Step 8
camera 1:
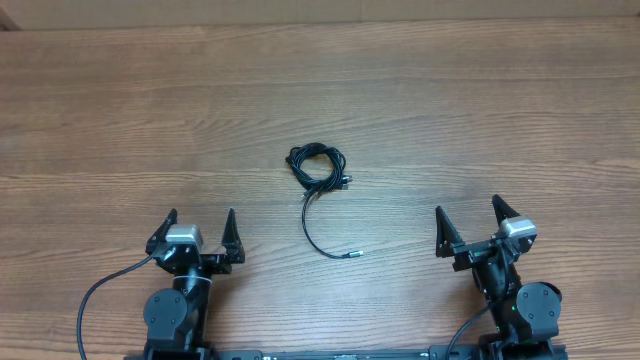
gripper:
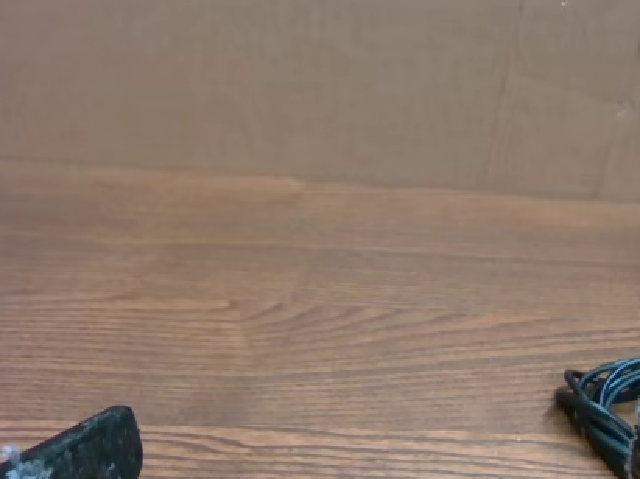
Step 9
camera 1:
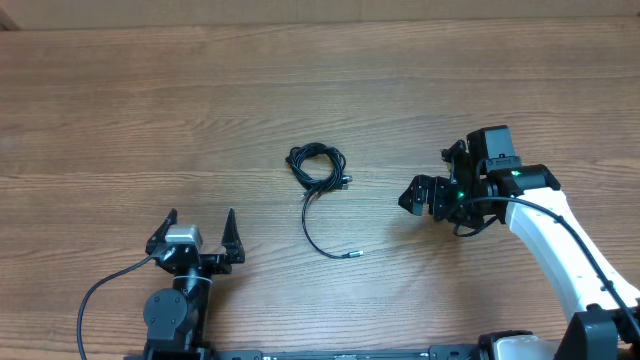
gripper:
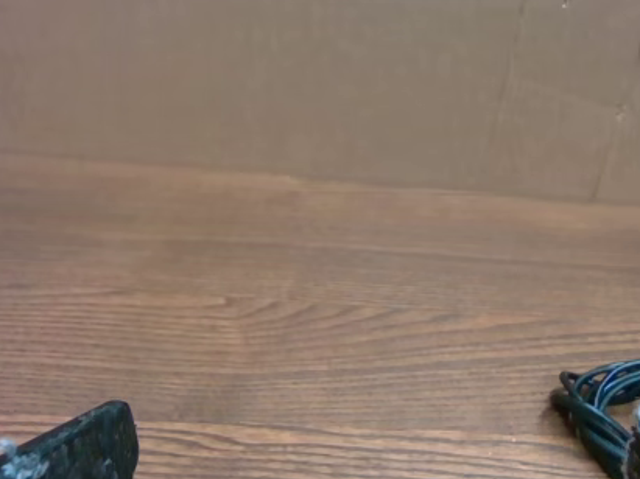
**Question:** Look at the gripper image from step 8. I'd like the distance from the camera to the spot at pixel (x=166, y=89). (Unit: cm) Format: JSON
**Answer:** {"estimate_cm": 59.1}

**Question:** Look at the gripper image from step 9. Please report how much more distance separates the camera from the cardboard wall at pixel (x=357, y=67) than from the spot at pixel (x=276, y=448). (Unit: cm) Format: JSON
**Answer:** {"estimate_cm": 27.6}

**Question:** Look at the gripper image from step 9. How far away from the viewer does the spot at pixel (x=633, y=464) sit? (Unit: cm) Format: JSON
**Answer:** {"estimate_cm": 8.7}

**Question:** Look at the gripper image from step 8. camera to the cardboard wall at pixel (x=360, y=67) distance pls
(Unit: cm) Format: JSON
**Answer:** {"estimate_cm": 56.0}

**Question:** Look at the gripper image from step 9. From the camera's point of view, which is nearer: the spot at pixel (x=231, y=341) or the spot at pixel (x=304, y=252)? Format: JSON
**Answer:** {"estimate": "spot at pixel (x=231, y=341)"}

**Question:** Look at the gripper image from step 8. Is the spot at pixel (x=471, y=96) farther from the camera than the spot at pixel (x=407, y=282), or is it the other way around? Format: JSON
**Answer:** {"estimate": "spot at pixel (x=471, y=96)"}

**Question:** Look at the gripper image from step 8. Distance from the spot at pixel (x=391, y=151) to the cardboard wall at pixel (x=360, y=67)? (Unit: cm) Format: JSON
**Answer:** {"estimate_cm": 10.1}

